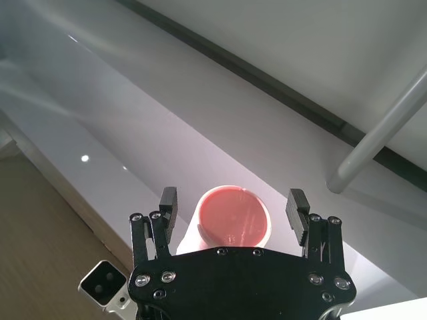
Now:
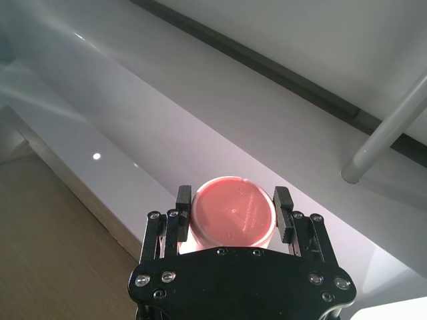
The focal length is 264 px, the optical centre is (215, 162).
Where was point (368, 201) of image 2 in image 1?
[352, 211]
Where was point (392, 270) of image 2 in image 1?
[372, 277]
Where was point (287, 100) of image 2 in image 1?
[277, 110]
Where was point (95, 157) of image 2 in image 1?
[83, 159]
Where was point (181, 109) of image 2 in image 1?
[174, 116]
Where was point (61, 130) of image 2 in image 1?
[50, 131]
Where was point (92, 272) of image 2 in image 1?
[77, 276]
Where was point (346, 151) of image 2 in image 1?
[332, 162]
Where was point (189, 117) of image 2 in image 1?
[181, 123]
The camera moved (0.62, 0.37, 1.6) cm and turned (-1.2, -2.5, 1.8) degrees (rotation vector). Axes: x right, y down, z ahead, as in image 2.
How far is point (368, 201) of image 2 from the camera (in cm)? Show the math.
In image 1: (352, 211)
Lens distortion: small
Corrected for the turn = (352, 211) rotated by (1.2, 2.5, -1.8) degrees = (368, 202)
Disparity in y = 202 - 201 = 1 px, too small to triangulate
Depth ≈ 65.7 cm
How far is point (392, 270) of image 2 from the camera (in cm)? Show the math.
In image 1: (372, 277)
Lens distortion: small
Corrected for the turn = (372, 277) rotated by (1.2, 2.5, -1.8) degrees = (390, 268)
Disparity in x = 390 - 392 = -2 px, too small to triangulate
Depth ≈ 58.8 cm
